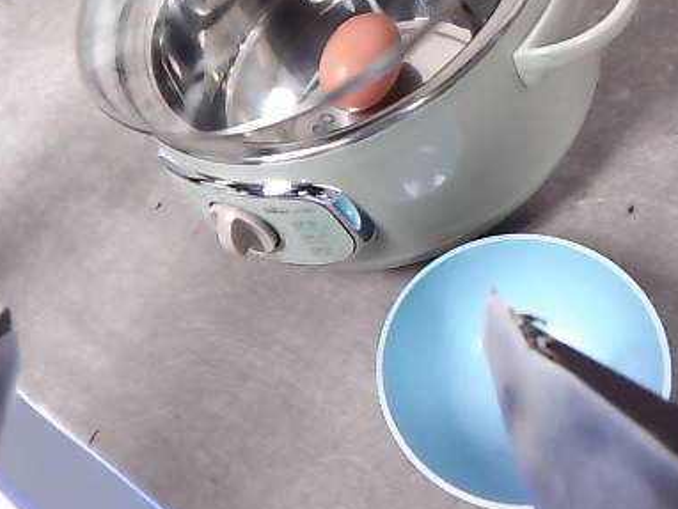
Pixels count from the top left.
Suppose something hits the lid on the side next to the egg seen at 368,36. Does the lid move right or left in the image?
Left.
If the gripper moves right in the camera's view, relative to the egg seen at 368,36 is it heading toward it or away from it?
Toward it.
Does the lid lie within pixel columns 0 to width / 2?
Yes.
